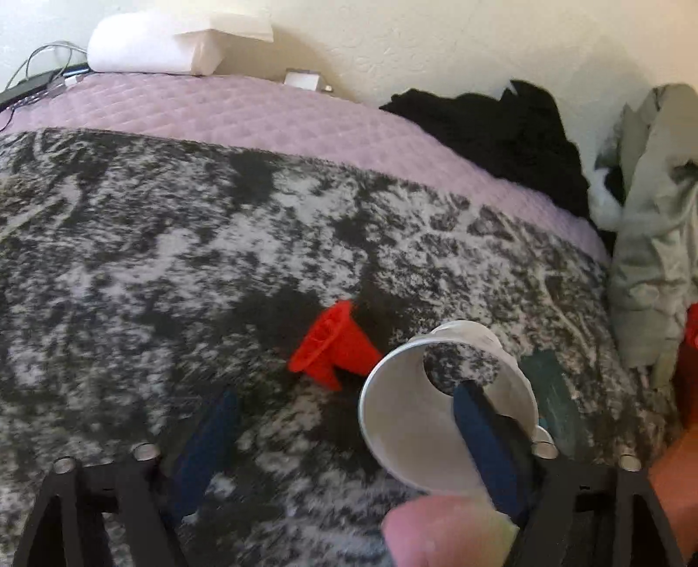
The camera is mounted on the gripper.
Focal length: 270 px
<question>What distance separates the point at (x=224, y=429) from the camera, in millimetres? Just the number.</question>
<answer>91</answer>
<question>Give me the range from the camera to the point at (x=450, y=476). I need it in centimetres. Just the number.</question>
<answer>10.0</answer>
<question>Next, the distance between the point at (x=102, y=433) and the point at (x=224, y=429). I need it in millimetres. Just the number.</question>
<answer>58</answer>
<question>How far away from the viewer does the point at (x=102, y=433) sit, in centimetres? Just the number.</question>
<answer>8.5</answer>
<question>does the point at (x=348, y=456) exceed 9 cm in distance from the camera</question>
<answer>Yes.</answer>
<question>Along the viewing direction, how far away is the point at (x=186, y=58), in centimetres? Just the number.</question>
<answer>20.0</answer>
